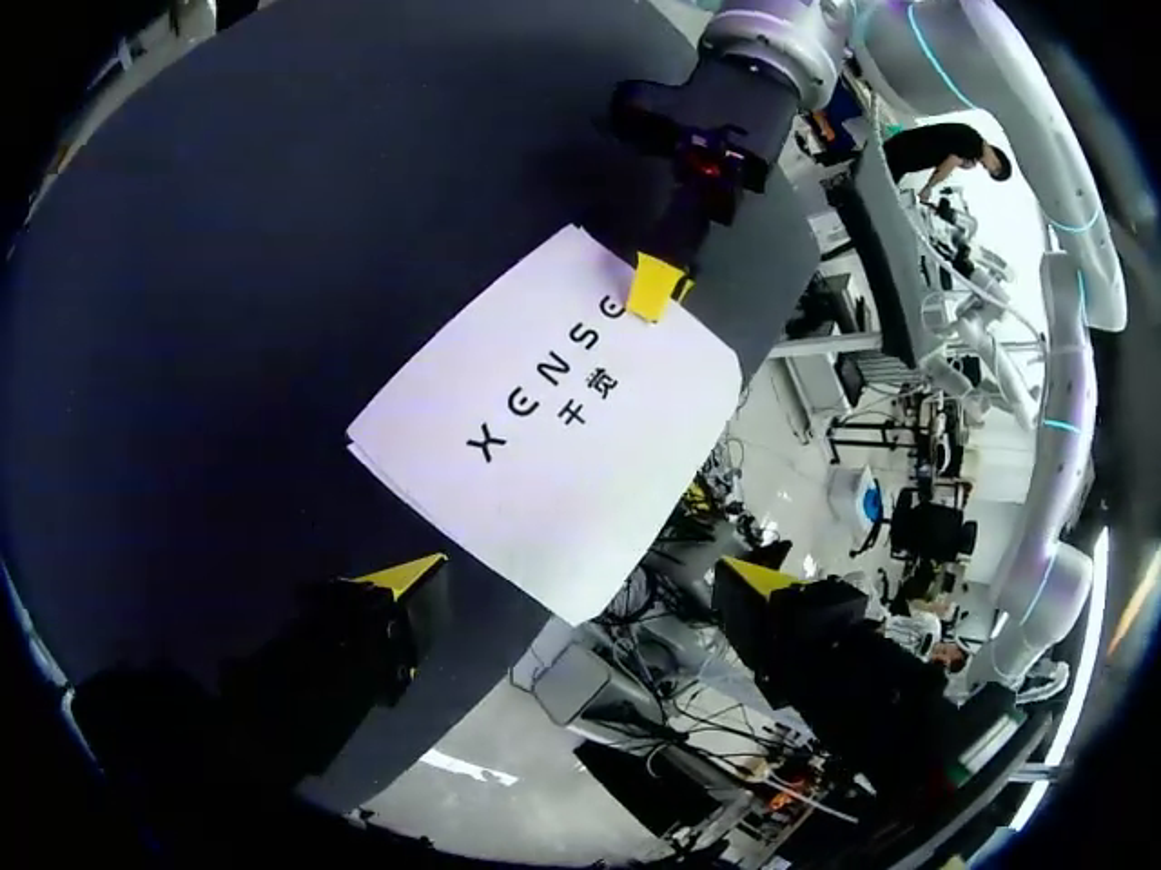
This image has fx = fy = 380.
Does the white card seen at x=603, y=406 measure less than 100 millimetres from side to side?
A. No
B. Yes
A
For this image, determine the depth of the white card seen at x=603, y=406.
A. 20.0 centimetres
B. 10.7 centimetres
A
